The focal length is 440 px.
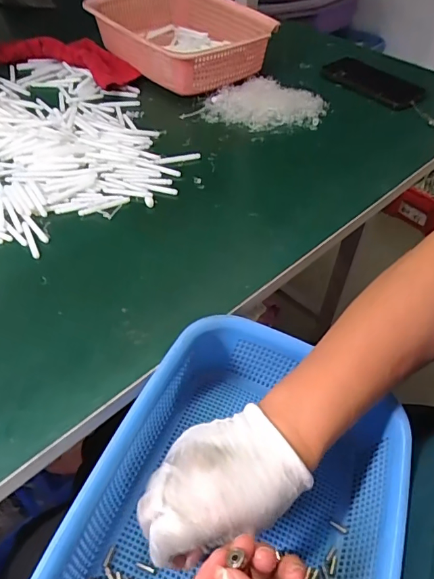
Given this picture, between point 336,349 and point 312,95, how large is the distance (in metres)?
0.44

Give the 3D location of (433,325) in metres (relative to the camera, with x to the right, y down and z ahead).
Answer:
(0.168, 0.028, 0.339)

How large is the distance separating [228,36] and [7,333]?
65.2 cm

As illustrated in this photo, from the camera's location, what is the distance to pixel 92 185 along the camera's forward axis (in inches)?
20.43

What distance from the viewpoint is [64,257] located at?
0.45 m

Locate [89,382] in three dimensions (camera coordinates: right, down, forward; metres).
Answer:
(-0.104, 0.076, 0.359)

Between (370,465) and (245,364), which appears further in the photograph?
(245,364)

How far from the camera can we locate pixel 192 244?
0.47 metres

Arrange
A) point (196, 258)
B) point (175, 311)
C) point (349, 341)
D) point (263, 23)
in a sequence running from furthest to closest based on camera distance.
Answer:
point (263, 23) → point (196, 258) → point (175, 311) → point (349, 341)

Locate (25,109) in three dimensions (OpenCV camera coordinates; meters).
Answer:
(-0.269, -0.252, 0.626)

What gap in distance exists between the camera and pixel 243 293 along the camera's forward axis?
0.42 m

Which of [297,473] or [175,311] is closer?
[297,473]

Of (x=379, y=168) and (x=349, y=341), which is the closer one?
(x=349, y=341)

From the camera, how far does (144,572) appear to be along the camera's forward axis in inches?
12.39

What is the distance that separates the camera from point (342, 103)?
2.127 feet

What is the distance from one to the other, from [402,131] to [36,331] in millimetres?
531

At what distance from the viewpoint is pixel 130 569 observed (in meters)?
0.32

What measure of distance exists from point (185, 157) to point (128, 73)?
25.0cm

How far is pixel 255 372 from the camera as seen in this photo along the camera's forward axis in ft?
1.38

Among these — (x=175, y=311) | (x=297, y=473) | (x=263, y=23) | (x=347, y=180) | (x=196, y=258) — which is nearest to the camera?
(x=297, y=473)

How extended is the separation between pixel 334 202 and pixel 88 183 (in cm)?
29.0

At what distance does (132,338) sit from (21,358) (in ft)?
0.31

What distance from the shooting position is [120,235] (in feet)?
1.58
